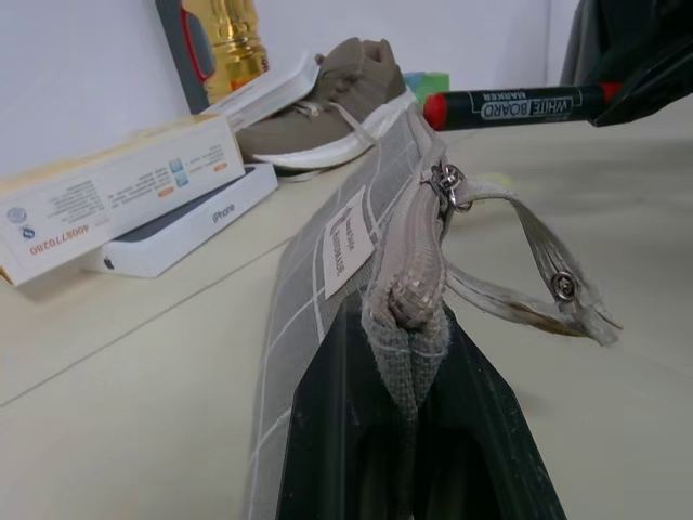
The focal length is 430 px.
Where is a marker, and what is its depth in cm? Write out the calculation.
Location: (466, 108)
Edge pixels: (521, 89), (523, 123)
Apparent size = sqrt((523 - 521)**2 + (123 - 89)**2) = 34 px
True size ~ 1.7 cm
Distance = focal length * true size / apparent size = 430 * 1.7 / 34 = 21.5 cm
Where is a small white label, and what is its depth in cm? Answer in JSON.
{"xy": [348, 246], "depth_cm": 13.6}
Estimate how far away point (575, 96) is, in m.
0.223
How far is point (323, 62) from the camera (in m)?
0.501
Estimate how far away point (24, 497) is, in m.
0.165
